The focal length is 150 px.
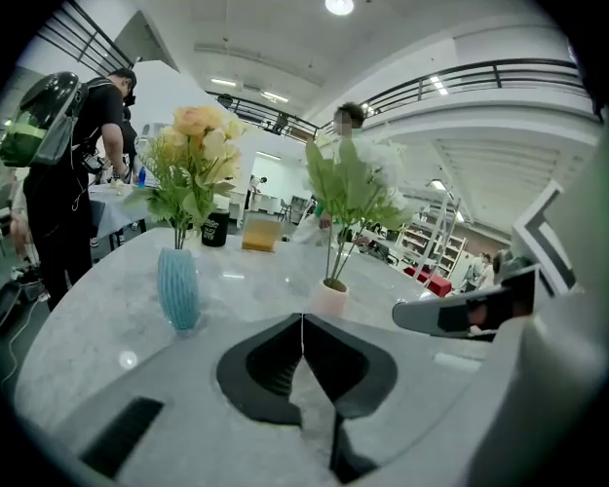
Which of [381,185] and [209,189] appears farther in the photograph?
[209,189]

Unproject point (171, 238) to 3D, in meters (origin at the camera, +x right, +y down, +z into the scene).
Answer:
(-0.427, -0.016, 0.380)

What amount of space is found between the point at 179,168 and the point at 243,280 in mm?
265

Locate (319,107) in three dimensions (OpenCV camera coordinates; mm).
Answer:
(495, -4521, 3838)

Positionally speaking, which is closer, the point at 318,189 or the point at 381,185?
the point at 381,185

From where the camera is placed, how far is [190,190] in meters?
0.13

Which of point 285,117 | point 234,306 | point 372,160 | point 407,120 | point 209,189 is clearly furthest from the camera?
point 285,117

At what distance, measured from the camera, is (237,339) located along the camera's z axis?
0.18 m

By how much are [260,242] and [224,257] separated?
0.526 feet

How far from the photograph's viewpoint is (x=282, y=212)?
518.3cm

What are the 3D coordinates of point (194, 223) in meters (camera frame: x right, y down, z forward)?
(-0.129, -0.023, 0.149)

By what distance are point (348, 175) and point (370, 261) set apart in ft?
2.49

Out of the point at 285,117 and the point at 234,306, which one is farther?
the point at 285,117

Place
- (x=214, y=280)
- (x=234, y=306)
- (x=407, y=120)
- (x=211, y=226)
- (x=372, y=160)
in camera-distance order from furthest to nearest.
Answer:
(x=407, y=120), (x=211, y=226), (x=214, y=280), (x=234, y=306), (x=372, y=160)

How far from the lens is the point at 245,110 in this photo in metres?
3.40

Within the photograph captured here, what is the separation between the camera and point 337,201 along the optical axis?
165 millimetres

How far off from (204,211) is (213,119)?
111 millimetres

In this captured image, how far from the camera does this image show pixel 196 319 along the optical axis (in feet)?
0.59

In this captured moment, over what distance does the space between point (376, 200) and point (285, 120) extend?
219.31 inches

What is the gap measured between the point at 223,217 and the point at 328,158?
384 mm

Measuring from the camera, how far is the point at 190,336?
0.16 meters

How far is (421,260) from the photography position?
1442mm

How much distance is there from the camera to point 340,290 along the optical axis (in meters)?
0.18
